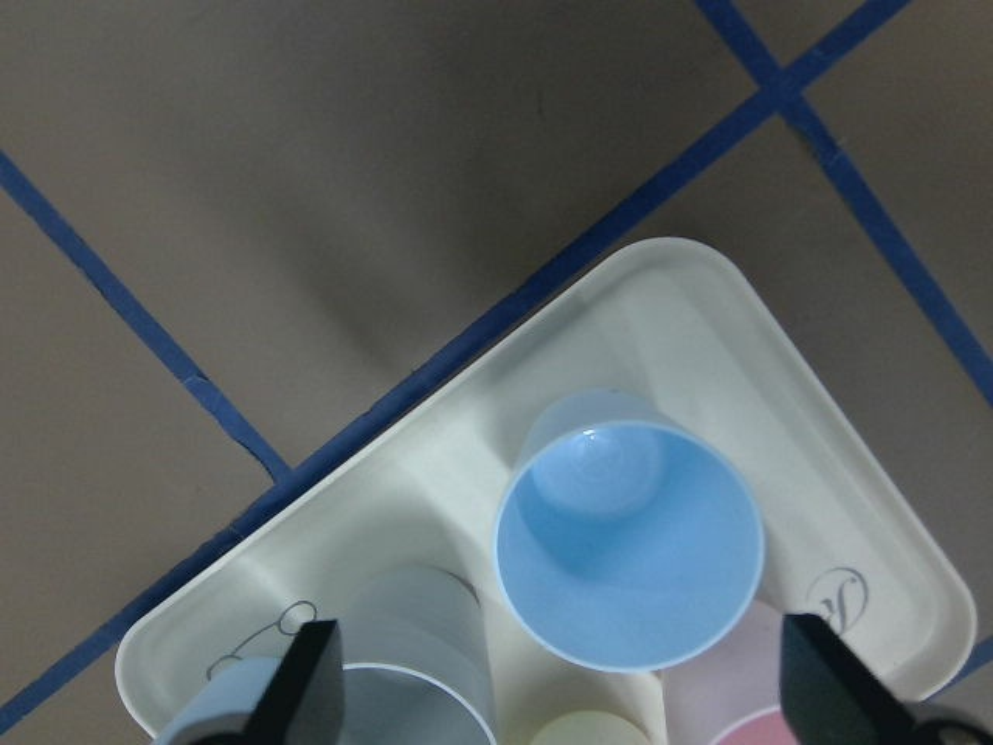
Moving straight along its axis, the tool tip reaches the level of the cup located at (629, 544) after 8.6 centimeters.
The side-to-side move that centers the gripper on the cup located at (629, 544) is 3.2 centimeters to the right.
